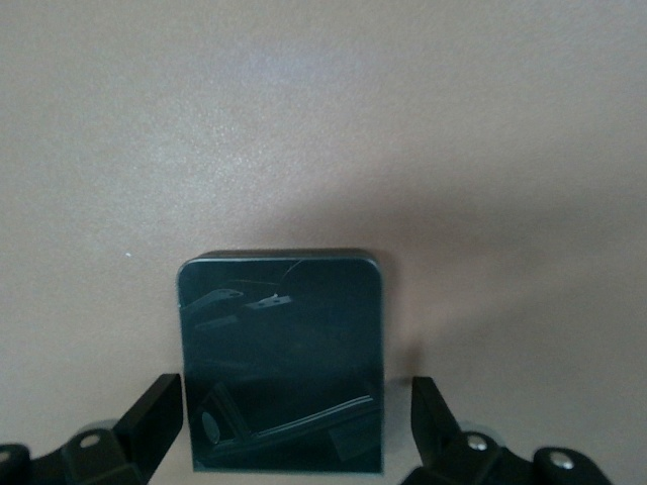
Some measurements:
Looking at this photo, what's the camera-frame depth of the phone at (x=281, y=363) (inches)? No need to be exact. 6 inches
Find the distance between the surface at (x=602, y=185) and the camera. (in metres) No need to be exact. 0.14 metres
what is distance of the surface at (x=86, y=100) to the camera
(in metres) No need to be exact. 0.15 metres
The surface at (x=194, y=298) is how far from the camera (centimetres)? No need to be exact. 14 centimetres
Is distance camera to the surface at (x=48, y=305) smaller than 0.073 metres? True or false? False
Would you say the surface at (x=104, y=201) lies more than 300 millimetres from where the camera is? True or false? False
